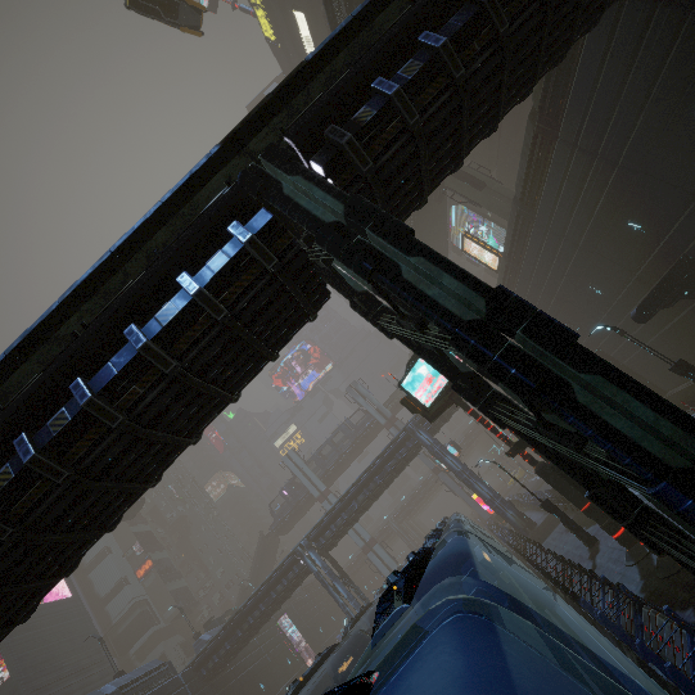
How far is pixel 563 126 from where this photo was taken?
706 inches

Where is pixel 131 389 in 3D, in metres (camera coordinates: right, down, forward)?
(-3.90, 0.77, 7.36)

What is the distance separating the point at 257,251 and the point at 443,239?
4005cm

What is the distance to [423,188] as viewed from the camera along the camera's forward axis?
9855 mm

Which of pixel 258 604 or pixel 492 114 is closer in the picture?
pixel 492 114

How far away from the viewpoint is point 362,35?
829cm

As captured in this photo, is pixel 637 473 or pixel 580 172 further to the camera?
pixel 580 172

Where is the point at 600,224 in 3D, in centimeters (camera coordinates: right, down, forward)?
(1248, -609, 2057)

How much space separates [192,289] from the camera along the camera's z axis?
735 cm

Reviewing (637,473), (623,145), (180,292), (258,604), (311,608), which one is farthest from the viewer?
(311,608)

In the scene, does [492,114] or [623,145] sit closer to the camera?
[492,114]

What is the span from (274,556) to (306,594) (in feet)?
23.2

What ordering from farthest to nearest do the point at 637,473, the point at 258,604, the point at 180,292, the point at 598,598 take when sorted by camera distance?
the point at 258,604, the point at 598,598, the point at 180,292, the point at 637,473

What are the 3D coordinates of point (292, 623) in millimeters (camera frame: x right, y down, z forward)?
(-6802, 33771, 49589)

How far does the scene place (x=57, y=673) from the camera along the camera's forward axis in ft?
118

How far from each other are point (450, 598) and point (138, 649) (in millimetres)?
69412

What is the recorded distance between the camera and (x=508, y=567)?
1020 cm

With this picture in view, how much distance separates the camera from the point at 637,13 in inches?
514

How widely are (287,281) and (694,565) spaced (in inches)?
314

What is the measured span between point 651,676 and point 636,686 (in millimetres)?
5939

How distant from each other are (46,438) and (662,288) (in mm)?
22305

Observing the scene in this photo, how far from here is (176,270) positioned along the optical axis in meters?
7.65

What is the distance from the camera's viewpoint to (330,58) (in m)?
8.09
